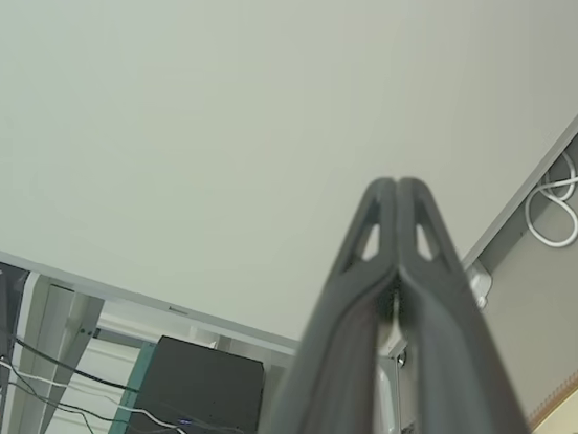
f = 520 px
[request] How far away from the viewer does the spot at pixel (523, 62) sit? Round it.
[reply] 65 centimetres
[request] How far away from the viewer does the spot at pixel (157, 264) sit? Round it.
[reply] 94 centimetres
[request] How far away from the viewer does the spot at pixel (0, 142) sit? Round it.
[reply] 82 centimetres
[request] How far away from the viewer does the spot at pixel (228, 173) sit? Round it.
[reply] 81 centimetres
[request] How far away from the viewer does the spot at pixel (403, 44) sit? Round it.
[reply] 65 centimetres
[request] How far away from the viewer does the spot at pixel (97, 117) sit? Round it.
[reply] 77 centimetres
